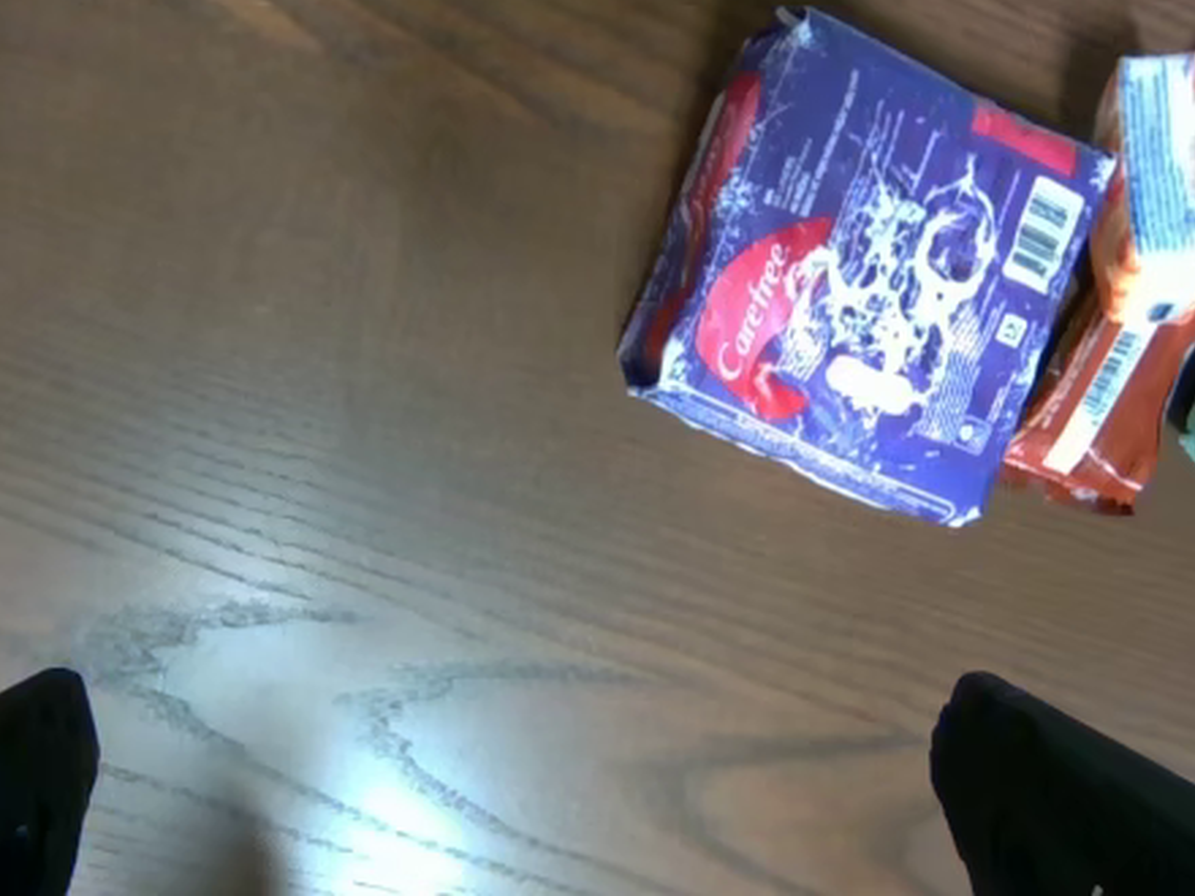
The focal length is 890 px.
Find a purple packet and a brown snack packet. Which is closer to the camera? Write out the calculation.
Purple packet: pixel (840, 324), depth ≈ 25.7 cm
Brown snack packet: pixel (1087, 438), depth ≈ 30.6 cm
Comparison: 25.7 < 30.6
Closer: purple packet
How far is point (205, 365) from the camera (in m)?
0.296
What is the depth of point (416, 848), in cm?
32.5
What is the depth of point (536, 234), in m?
0.304
